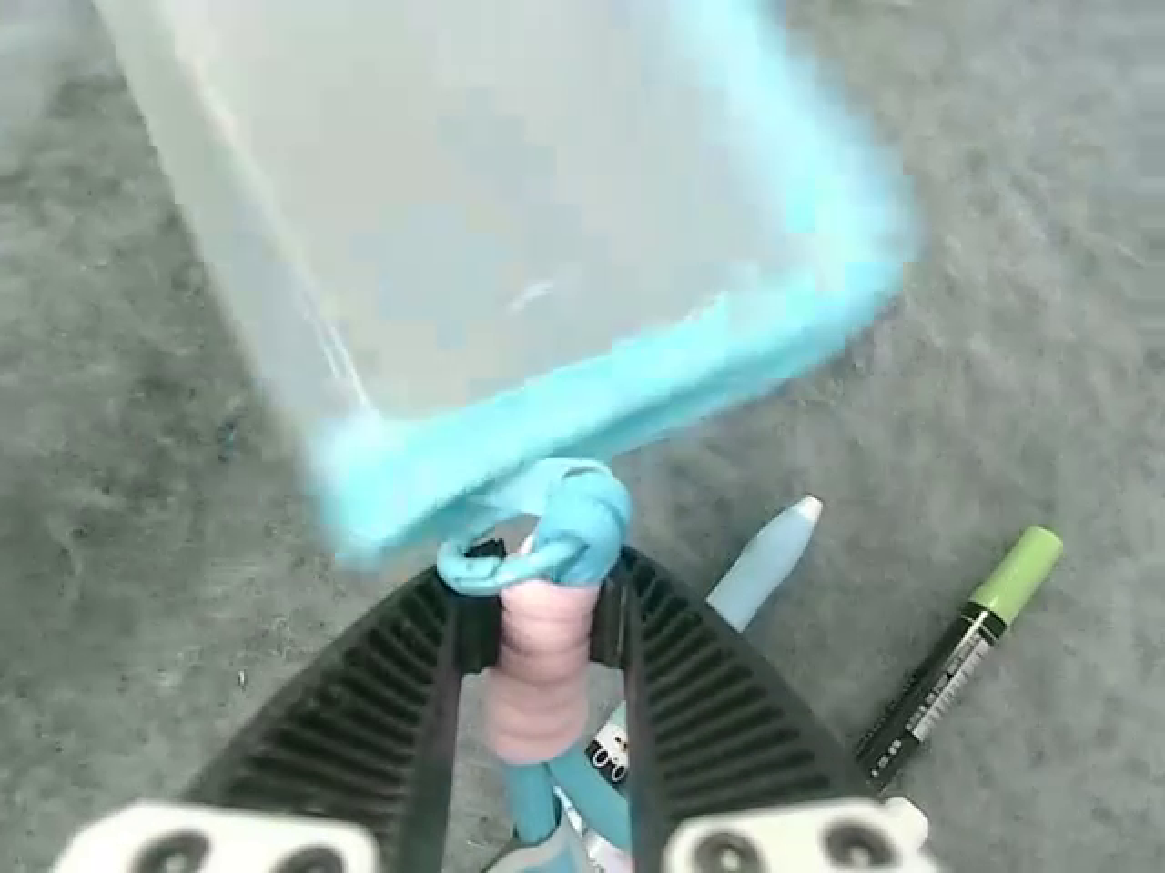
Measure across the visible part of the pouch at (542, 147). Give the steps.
True size ≈ 15.3 cm
Opposite edges: (215, 291), (790, 39)
Apparent size = √((790 − 215)² + (291 − 39)²) = 628 px
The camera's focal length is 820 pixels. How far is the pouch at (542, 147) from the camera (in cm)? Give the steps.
Depth = focal length × true size / apparent size = 820 × 15.3 / 628 = 20.0 cm
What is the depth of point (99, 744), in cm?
17.4
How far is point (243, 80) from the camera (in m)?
0.189
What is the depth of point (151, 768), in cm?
17.5
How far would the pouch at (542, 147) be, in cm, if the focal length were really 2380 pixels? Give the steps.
Depth = focal length × true size / apparent size = 2380 × 15.3 / 628 = 58.0 cm
